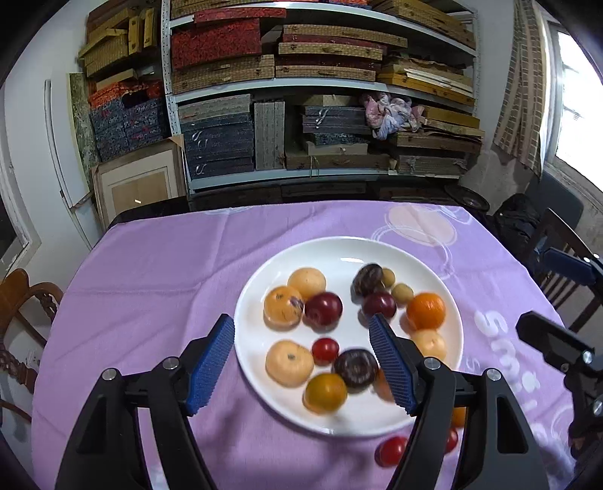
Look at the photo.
is the point at (362, 159) nearer to camera compared to the point at (229, 115)
Answer:
No.
How much distance separates the camera from the point at (384, 114)? (Unit: centimeters)
Answer:
102.1 centimeters.
What is the distance between the camera and the point at (309, 169)? (Unit: centimeters)
Answer:
124.6 centimeters.
